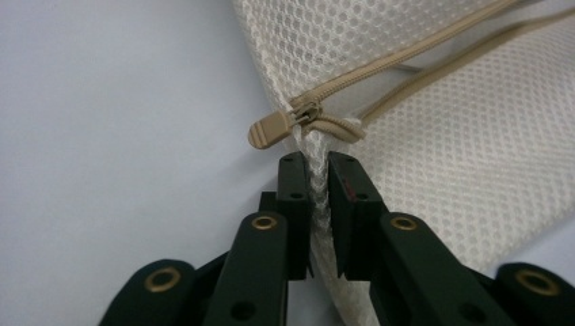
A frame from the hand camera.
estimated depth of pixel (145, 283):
56 millimetres
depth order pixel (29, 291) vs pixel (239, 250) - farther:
Pixel (29, 291)
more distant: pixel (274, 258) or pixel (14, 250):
Pixel (14, 250)
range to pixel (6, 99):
151 millimetres
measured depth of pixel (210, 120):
141 millimetres
